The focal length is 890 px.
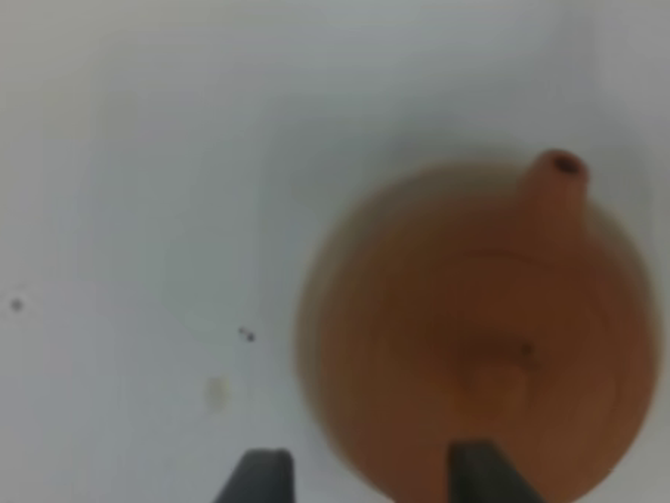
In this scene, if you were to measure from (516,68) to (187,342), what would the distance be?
127mm

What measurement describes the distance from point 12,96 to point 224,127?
6.7 cm

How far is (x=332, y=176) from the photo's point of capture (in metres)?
0.266

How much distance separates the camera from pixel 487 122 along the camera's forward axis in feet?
0.859

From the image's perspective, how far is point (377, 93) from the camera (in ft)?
0.867

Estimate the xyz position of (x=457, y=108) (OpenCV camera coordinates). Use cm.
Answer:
(3.6, -4.2, 26.2)

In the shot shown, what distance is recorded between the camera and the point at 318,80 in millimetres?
266

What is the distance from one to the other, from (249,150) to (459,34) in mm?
70

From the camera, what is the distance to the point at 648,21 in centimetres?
25.8

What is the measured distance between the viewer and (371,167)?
26.5 cm

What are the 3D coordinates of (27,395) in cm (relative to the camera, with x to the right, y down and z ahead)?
(-9.5, 4.5, 27.6)

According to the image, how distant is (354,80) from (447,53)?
1.11 inches

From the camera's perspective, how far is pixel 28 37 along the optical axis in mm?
274

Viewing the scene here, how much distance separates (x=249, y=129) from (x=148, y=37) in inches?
1.63

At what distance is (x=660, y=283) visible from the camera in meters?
0.258

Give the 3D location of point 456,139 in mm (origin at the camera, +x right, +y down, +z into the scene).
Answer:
(36, -33, 263)

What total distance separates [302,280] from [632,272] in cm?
9.5

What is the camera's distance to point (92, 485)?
0.275m

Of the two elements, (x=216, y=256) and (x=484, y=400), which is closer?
(x=484, y=400)

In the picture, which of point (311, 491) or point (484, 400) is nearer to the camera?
point (484, 400)

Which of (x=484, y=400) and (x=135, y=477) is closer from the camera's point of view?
(x=484, y=400)
